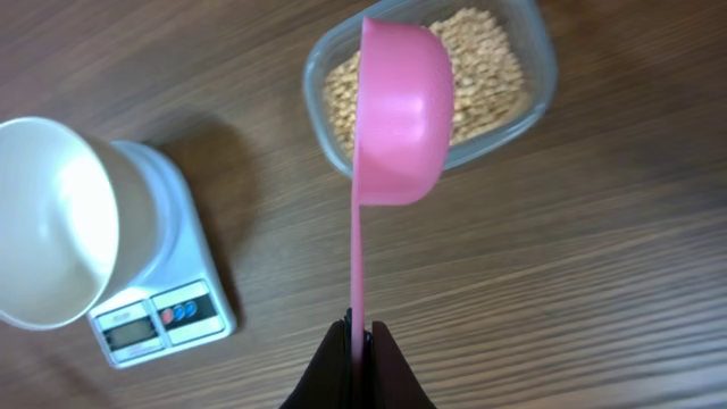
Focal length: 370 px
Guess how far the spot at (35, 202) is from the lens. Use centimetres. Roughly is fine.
35 cm

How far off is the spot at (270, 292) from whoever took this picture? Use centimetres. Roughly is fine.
36 cm

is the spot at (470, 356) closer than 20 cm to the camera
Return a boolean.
false

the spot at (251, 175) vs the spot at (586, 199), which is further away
the spot at (251, 175)

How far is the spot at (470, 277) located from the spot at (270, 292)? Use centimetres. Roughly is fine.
19 cm

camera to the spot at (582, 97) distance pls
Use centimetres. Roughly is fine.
29 cm

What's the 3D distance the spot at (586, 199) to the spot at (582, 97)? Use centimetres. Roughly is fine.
8 cm

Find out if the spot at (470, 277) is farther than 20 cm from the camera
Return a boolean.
true

